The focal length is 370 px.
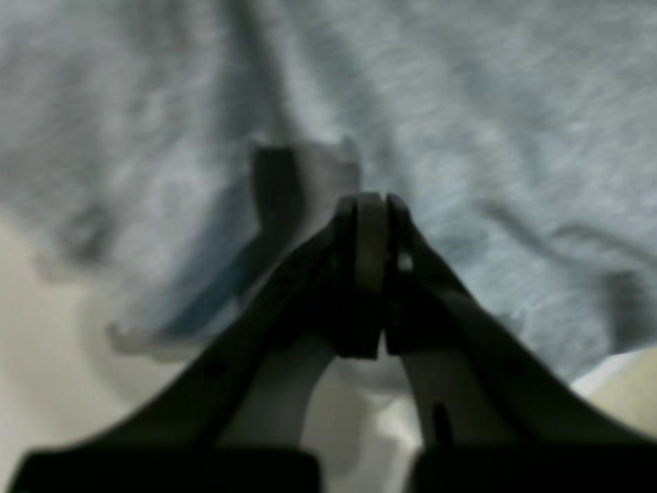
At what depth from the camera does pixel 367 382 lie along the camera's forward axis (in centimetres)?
16.6

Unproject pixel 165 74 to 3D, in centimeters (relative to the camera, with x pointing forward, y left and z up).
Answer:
(13.0, 5.4, 5.7)

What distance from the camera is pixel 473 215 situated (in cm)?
14.6

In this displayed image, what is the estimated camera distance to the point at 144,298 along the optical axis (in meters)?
0.15

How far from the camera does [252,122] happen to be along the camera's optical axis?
0.449 feet

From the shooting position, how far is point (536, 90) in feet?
0.44

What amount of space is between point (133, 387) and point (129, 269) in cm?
5.4

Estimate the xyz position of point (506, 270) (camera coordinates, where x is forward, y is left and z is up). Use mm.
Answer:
(157, -78, -10)

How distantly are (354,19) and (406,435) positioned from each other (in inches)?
6.94

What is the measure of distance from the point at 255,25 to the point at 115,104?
54mm

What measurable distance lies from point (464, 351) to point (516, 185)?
10.2cm

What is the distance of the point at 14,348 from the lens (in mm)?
159

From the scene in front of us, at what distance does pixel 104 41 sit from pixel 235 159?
0.173ft

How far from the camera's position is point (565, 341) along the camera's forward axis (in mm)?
166

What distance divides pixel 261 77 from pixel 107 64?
49mm

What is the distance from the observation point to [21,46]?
126 millimetres

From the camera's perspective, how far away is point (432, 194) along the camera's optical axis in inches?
5.59

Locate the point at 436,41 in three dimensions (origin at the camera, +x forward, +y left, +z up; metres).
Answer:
(0.127, -0.038, 0.072)
